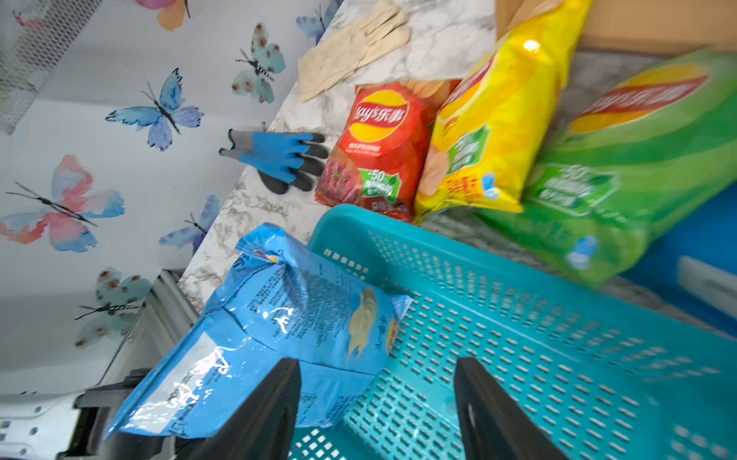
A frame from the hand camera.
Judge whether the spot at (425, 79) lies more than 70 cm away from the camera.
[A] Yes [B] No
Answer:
B
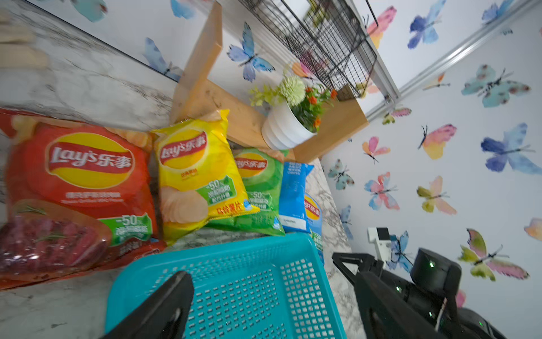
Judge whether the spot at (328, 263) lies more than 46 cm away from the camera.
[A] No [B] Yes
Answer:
B
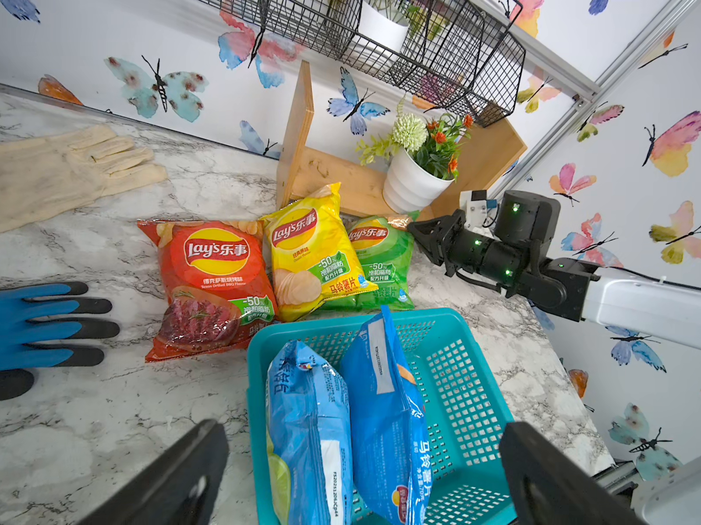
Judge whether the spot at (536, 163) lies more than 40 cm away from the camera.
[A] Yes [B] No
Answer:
A
